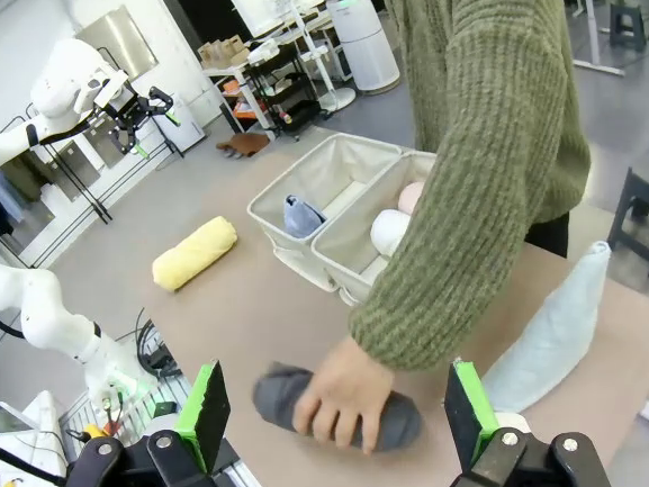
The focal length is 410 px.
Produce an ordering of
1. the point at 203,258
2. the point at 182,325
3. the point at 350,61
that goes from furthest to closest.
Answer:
the point at 350,61 → the point at 203,258 → the point at 182,325

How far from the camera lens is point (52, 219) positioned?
376.4 cm

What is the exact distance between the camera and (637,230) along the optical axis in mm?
1503

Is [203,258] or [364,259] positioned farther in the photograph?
[203,258]

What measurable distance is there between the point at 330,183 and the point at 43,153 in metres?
3.993

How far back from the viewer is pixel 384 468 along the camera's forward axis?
50.0 centimetres

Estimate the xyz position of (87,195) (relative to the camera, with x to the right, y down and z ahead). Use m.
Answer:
(-2.561, -0.546, 3.879)

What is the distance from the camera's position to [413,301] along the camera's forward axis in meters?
0.363

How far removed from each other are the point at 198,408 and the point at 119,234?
12.755 ft

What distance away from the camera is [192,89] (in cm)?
431.8

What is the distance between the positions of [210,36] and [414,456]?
4589 mm

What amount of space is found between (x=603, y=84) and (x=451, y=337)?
3.004 m

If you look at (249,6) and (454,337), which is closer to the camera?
(454,337)

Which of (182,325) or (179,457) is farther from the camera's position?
(182,325)

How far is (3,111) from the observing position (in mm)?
3113

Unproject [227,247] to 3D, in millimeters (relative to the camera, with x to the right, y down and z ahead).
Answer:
(-235, 10, 975)

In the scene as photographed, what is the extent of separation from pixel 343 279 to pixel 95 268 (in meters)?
3.370

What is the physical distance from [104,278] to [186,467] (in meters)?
3.490

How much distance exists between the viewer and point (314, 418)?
1.425 ft

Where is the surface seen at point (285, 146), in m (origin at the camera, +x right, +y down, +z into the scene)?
(-0.327, -0.804, 3.318)

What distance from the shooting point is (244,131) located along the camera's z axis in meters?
3.851

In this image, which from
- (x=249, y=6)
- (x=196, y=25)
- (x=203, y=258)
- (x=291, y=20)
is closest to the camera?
(x=203, y=258)

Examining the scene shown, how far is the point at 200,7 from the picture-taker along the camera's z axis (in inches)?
149.58
